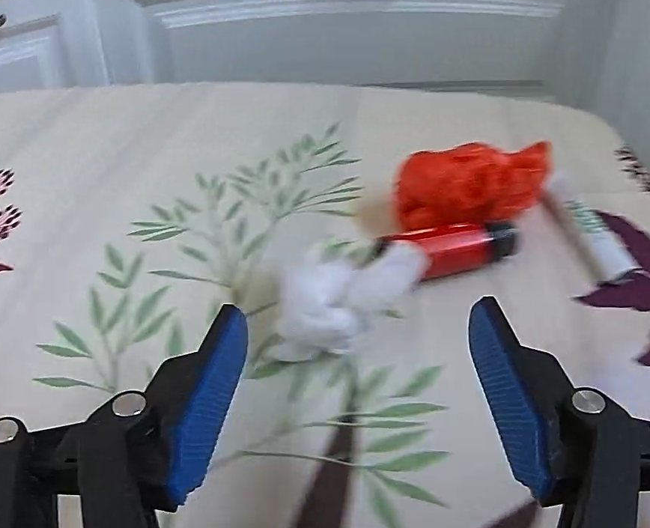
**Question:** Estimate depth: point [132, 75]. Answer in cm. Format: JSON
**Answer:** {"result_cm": 57.4}

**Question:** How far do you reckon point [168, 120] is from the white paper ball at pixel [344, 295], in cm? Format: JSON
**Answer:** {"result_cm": 26.0}

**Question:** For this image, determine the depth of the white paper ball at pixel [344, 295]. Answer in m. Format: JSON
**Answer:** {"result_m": 0.176}

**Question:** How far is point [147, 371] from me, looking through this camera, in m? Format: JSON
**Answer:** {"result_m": 0.187}

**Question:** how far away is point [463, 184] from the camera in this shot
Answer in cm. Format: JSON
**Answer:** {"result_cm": 21.3}

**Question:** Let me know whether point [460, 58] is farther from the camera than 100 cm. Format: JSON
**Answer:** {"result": false}

